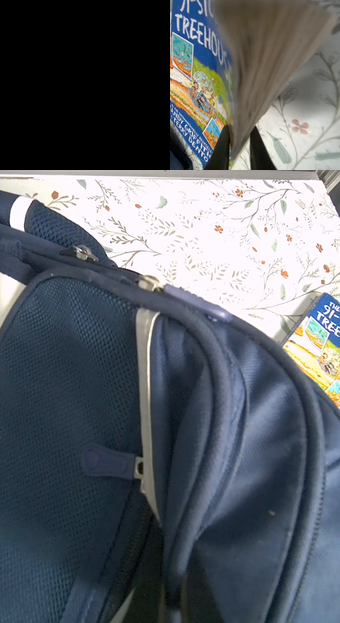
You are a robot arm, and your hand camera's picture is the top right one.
Query: Along the approach direction, how far must the gripper still advance to reach the Treehouse book @ [198, 68]? (in metres) Tell me briefly.
Result: About 0.037 m, forward only.
Query: Horizontal and vertical move so the jaws point at the Treehouse book @ [198, 68]? (in metres) Tell me briefly.
Result: 0.045 m to the left and 0.040 m up should do it.
